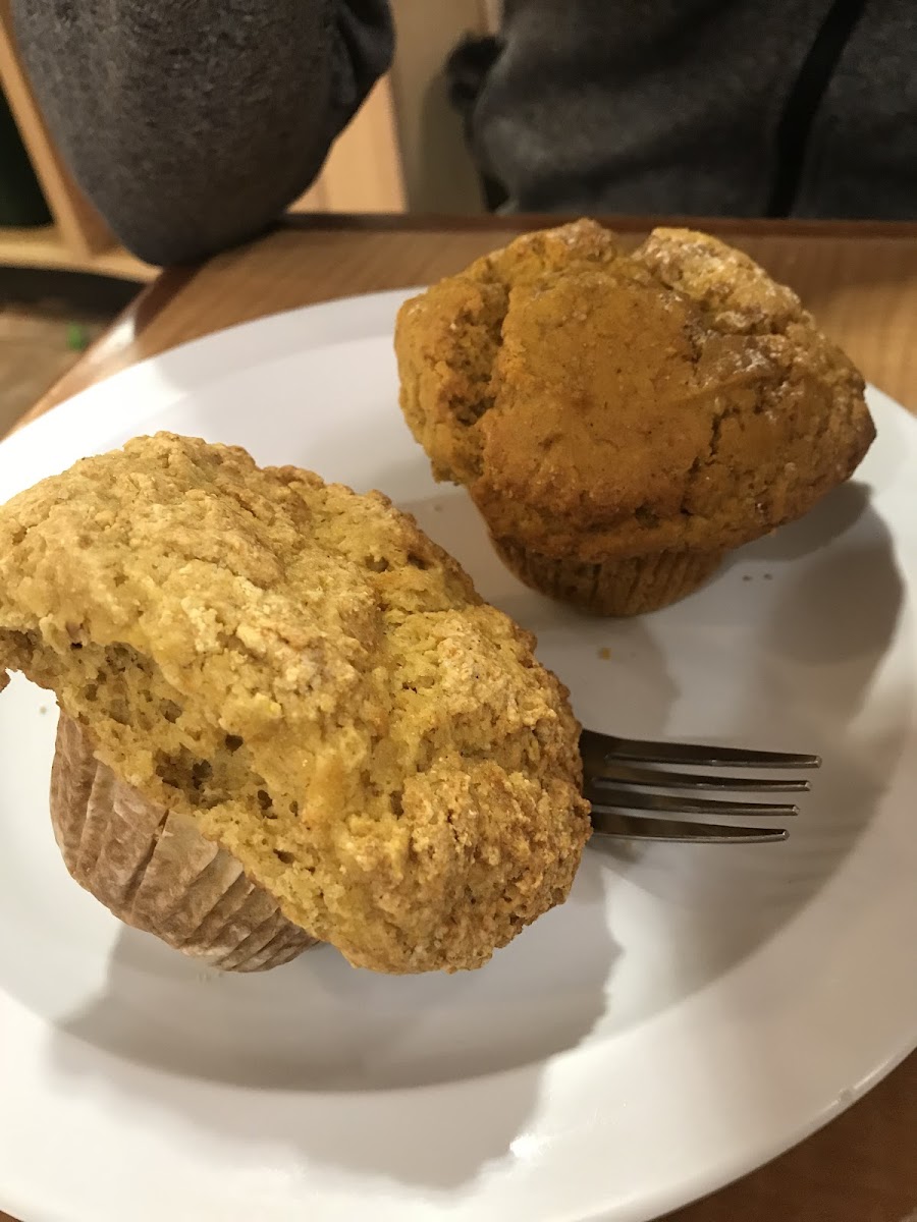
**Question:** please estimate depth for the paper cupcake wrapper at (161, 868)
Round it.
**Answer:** ~9 inches

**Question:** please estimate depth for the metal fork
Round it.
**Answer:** ~11 inches

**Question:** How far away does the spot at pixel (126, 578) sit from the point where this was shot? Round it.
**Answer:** ~9 inches

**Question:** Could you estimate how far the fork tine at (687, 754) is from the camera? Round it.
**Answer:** ~11 inches

